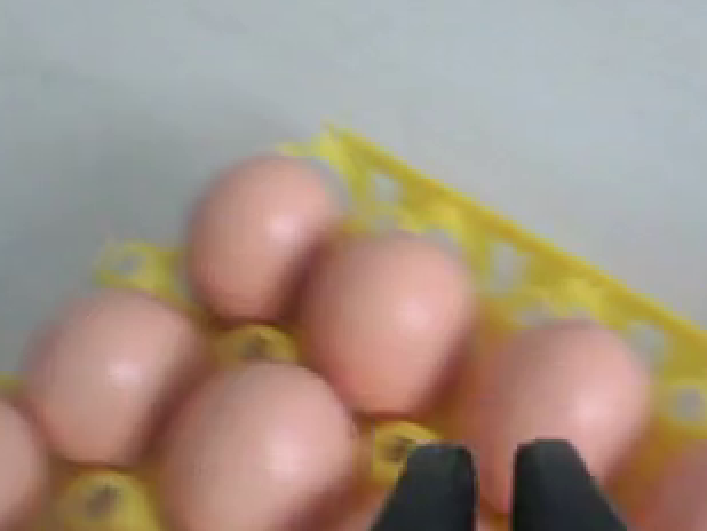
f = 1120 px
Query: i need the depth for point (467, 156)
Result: That's 37.0 cm.
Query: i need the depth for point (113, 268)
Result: That's 30.8 cm.
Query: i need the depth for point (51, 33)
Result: That's 43.1 cm.
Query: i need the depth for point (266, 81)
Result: That's 40.2 cm.
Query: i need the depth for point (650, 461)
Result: That's 25.2 cm.
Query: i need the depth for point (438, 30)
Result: That's 40.4 cm.
